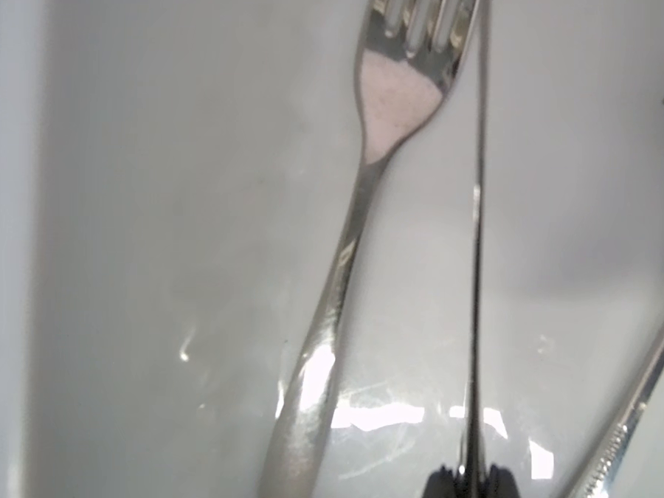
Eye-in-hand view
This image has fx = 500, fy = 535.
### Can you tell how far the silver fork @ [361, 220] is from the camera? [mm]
roughly 122 mm

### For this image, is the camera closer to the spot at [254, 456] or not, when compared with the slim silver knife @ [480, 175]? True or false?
false

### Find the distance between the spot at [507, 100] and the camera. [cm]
roughly 10 cm

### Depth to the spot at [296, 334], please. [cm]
roughly 13 cm

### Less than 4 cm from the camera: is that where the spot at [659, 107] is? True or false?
false

